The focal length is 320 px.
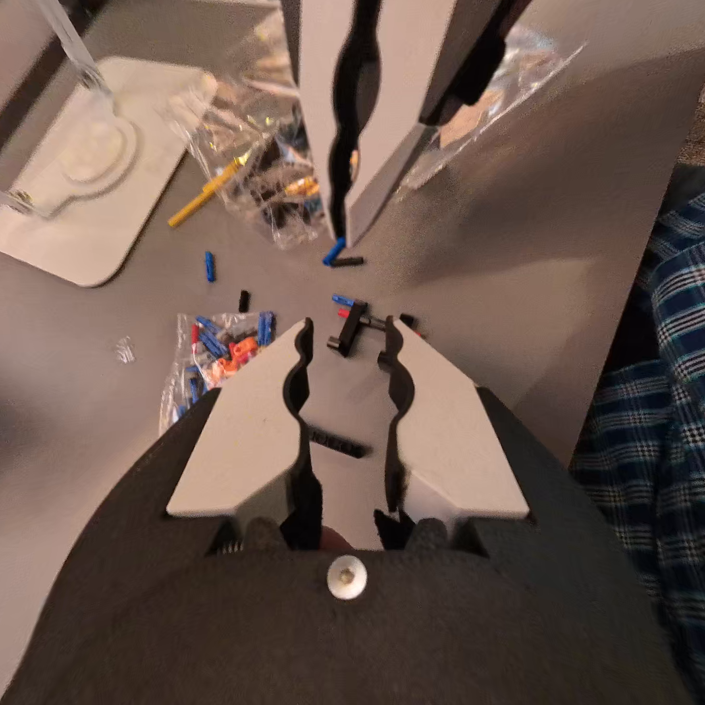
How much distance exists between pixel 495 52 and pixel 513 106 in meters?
0.132

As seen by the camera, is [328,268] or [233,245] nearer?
[328,268]

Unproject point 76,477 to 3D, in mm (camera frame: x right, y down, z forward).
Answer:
(-197, 89, 225)

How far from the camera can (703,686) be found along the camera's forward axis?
0.131m

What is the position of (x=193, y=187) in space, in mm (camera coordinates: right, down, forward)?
(-134, -139, 270)

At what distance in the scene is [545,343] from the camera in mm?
189

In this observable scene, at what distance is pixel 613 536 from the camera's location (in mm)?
58

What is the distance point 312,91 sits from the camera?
133mm

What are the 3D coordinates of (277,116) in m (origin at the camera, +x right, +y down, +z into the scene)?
(-0.063, -0.197, 0.269)

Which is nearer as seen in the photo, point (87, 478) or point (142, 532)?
point (142, 532)

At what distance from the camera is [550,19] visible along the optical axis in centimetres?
24.2

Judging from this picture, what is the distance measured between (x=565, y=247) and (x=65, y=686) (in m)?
0.255

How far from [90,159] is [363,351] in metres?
0.309

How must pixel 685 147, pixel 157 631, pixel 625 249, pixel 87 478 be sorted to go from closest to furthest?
1. pixel 157 631
2. pixel 625 249
3. pixel 87 478
4. pixel 685 147

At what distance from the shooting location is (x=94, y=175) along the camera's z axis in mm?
281

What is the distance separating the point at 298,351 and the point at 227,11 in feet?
1.337

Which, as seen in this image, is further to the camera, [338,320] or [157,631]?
[338,320]

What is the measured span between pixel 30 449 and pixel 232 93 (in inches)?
13.28

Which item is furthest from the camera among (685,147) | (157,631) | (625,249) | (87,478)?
(685,147)

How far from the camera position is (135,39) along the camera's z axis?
13.15 inches

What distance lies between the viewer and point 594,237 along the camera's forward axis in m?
0.198

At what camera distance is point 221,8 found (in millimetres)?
319

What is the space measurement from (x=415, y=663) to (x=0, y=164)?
0.526 meters
